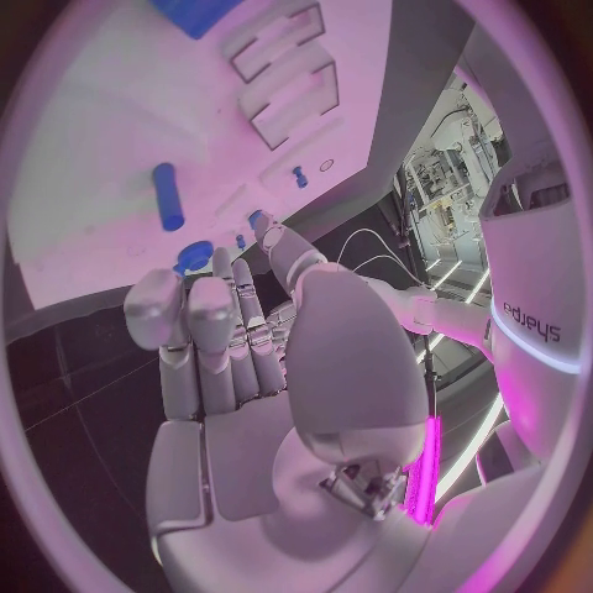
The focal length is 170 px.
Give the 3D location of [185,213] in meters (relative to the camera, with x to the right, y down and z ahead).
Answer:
(-0.115, -0.073, 0.154)

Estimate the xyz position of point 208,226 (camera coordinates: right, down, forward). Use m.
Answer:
(-0.112, -0.075, 0.204)

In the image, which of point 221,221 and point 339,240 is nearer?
point 221,221

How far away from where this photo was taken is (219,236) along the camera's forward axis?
244mm

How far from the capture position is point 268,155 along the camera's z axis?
0.147 metres

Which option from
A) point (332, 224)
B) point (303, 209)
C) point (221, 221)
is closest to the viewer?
point (221, 221)

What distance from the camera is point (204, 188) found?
0.462 feet

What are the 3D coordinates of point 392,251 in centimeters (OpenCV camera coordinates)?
(46.7, -16.4, 67.6)

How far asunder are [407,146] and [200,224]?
409 millimetres

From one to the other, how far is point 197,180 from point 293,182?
0.425 feet

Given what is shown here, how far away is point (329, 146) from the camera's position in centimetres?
17.1

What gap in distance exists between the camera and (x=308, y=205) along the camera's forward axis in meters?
0.333

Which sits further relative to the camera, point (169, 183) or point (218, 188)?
point (218, 188)

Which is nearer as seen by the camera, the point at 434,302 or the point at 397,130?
the point at 397,130

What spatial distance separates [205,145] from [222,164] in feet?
0.095

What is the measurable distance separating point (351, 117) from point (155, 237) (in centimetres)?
24.9

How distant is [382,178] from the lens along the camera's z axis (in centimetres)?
37.7

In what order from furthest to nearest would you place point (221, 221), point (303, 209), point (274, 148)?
point (303, 209) > point (221, 221) > point (274, 148)

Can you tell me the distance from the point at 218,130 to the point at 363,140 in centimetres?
20.1

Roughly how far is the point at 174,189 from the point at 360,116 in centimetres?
19.8

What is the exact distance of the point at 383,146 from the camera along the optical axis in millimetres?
222

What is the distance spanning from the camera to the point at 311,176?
0.217m

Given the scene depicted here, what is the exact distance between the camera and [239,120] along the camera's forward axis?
97 mm
